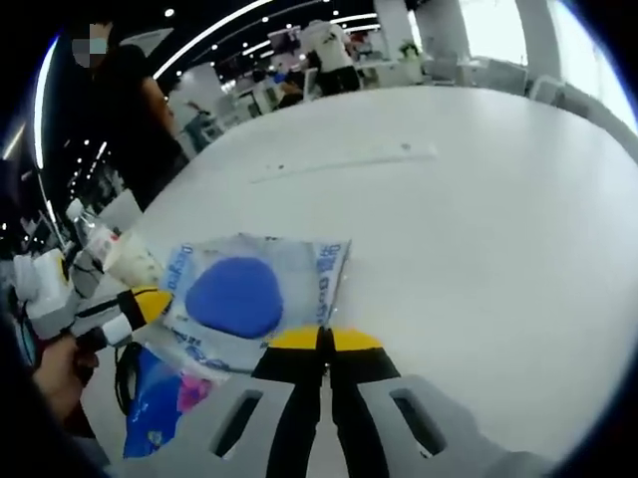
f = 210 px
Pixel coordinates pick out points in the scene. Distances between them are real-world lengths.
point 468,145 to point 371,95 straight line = 49.4 centimetres
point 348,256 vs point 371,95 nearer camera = Point 348,256
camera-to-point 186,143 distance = 274.5 centimetres
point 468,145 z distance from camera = 24.3 centimetres
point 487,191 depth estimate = 17.5 centimetres
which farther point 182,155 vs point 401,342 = Point 182,155
